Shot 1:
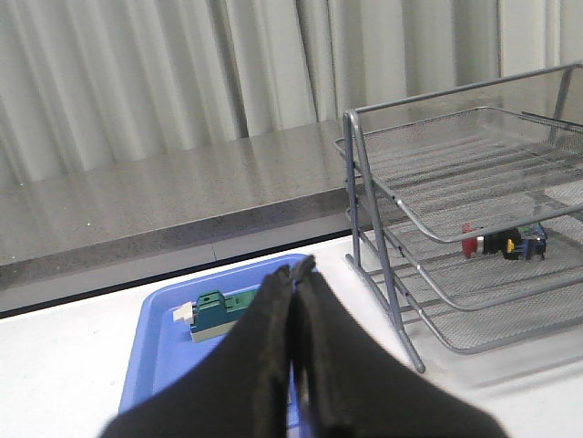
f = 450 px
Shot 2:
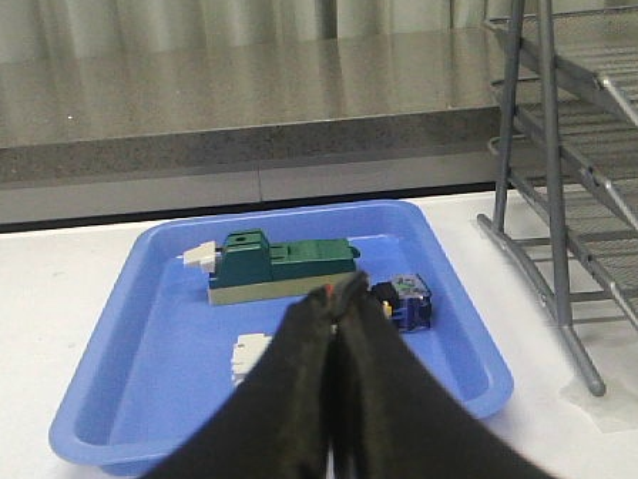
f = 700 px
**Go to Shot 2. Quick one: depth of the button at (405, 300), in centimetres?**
It's 49.8 centimetres away.

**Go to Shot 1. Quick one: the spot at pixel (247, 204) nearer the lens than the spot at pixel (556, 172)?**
no

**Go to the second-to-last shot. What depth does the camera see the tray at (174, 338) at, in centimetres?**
Roughly 60.6 centimetres.

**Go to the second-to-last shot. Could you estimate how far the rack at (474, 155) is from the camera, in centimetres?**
Around 62.3 centimetres.

